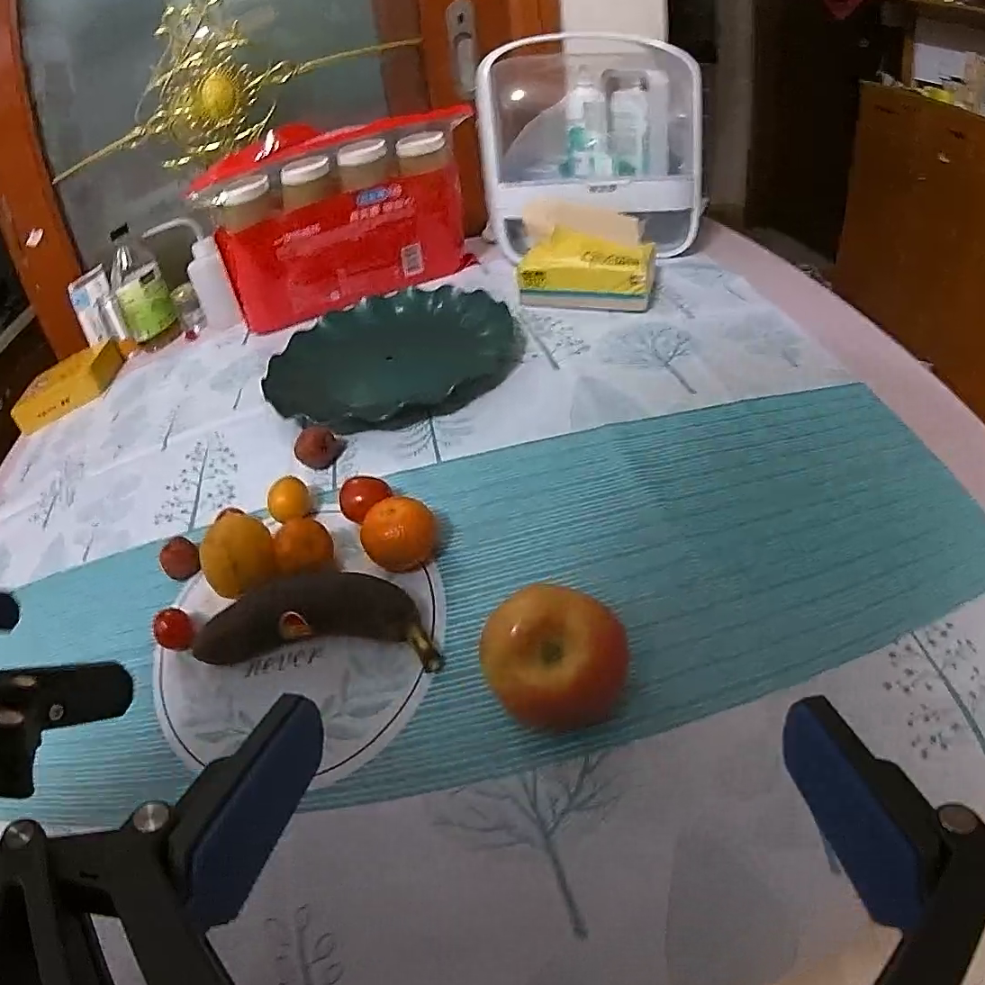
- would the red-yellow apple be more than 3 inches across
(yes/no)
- No
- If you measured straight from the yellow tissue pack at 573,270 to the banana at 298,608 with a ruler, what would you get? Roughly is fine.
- ~16 inches
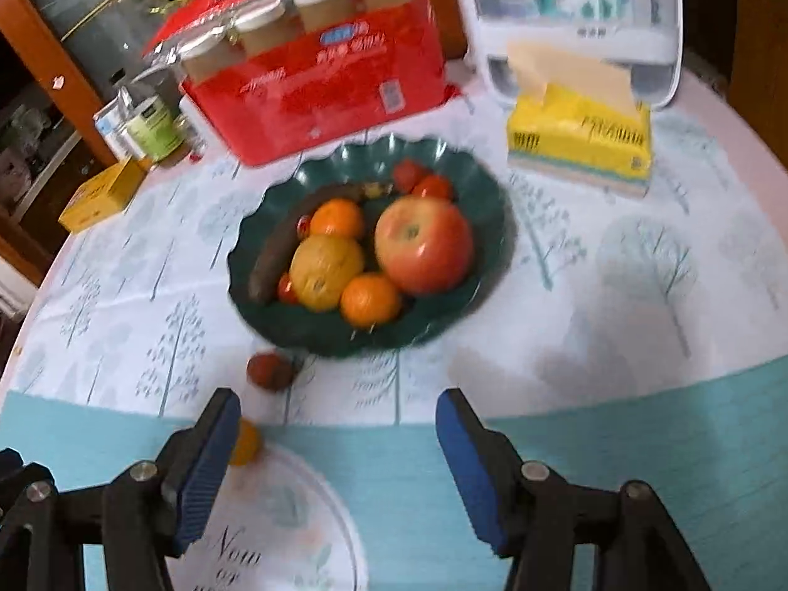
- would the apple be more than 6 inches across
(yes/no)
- No
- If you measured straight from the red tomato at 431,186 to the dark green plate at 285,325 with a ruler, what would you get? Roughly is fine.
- ~6 inches
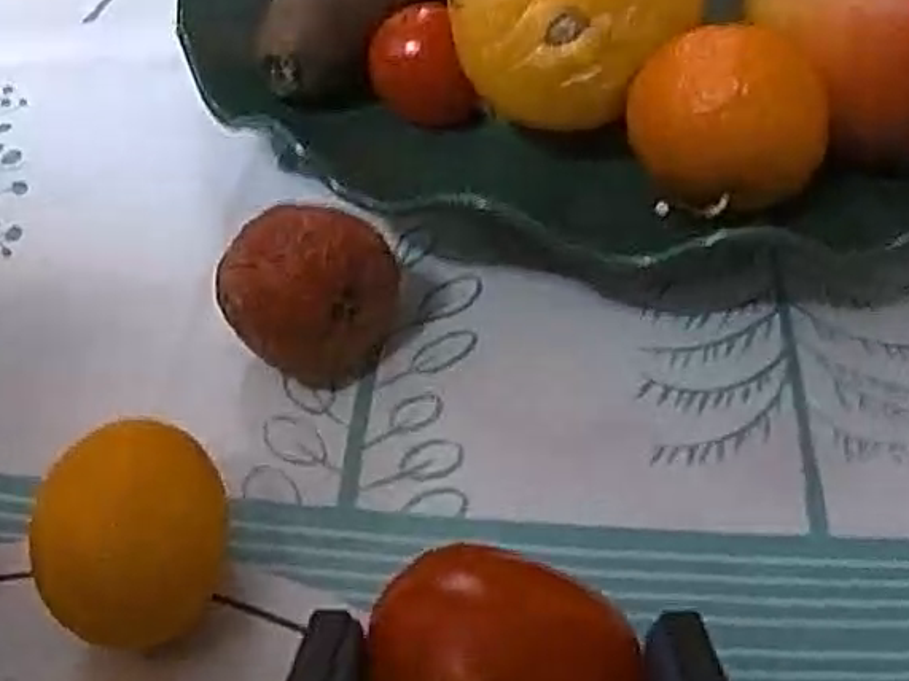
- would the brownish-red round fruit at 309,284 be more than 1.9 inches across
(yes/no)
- No
